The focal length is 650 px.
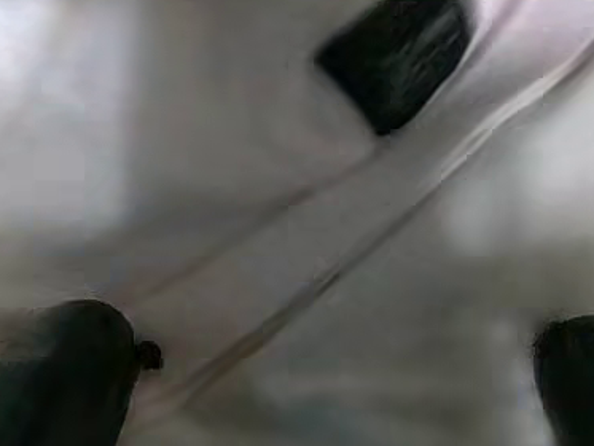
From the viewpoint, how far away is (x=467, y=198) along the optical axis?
10.3 cm

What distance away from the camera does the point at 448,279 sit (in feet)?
0.336

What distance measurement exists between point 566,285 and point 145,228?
6.8 cm

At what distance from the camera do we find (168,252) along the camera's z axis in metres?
0.102

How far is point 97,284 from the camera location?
0.100m

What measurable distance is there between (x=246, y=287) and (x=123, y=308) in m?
0.019

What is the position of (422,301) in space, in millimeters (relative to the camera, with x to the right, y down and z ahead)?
(20, 13, 102)

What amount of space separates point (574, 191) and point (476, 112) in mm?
22

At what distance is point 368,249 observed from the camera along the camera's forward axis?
101 millimetres

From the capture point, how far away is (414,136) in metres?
0.103

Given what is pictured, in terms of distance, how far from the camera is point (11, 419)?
0.064 meters

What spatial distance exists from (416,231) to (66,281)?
0.055 m

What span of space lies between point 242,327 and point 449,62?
0.169 feet

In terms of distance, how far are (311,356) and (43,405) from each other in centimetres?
4.1

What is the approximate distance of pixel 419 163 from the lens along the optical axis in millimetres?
102

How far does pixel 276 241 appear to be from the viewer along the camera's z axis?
100mm

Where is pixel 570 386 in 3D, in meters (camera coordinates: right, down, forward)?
(0.038, 0.023, 0.089)

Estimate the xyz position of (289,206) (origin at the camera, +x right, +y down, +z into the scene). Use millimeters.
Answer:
(-1, -2, 102)
